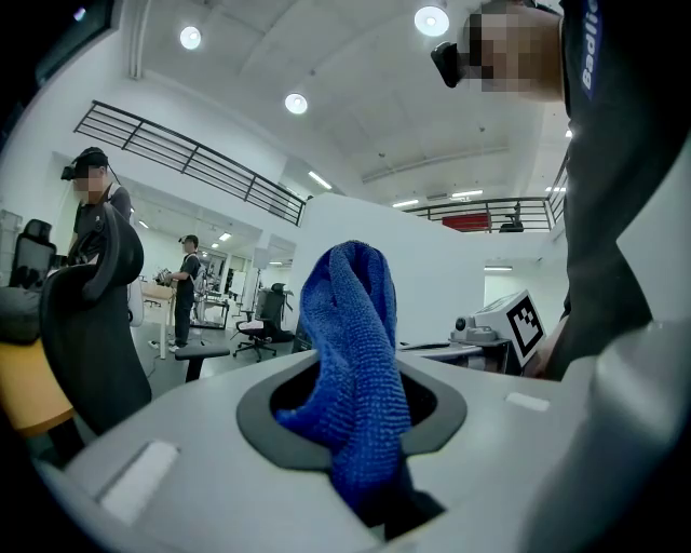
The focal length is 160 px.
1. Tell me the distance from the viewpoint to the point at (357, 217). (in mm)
3066 mm
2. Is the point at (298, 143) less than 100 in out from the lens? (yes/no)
no
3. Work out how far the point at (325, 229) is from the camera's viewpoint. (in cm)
357.7 cm
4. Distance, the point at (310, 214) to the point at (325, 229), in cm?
95.6 cm
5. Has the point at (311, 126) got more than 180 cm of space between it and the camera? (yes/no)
yes
